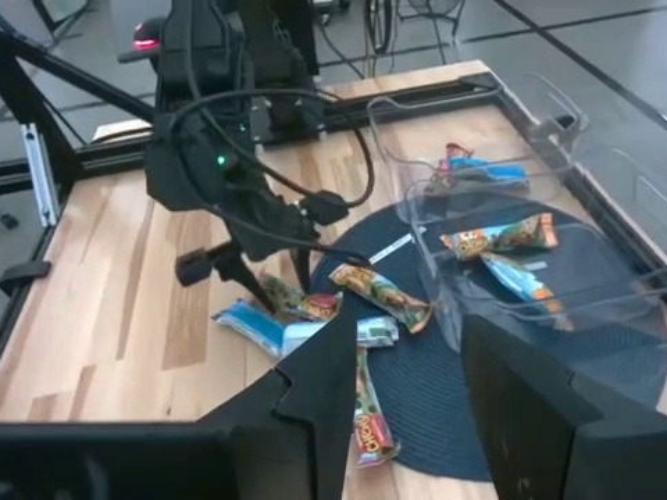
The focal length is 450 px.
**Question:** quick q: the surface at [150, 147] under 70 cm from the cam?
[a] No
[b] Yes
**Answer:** [b]

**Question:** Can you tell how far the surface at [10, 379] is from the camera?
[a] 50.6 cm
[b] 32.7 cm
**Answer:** [a]

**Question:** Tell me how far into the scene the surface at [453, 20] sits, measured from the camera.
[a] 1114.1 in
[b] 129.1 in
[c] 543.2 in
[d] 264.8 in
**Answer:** [b]

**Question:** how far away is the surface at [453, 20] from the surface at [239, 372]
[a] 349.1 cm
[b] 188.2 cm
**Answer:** [a]

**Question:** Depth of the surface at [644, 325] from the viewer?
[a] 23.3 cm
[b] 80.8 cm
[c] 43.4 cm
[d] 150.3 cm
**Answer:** [c]

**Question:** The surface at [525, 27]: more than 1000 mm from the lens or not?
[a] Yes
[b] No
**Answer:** [a]

